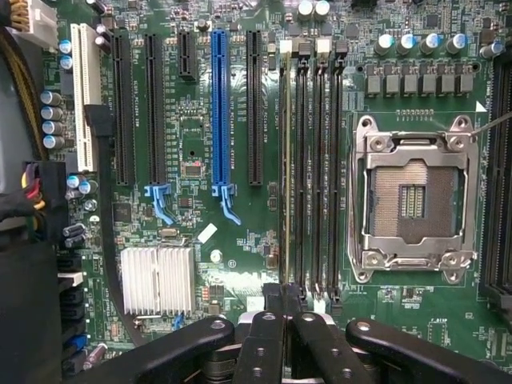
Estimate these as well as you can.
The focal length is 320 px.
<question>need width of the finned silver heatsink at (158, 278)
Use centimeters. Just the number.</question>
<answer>4.4</answer>
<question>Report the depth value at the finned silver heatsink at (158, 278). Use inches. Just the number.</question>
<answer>7.9</answer>
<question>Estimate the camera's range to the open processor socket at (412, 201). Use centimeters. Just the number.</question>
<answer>19.2</answer>
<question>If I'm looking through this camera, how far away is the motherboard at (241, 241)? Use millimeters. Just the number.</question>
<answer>203</answer>
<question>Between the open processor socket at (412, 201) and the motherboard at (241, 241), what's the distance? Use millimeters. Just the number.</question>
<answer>109</answer>
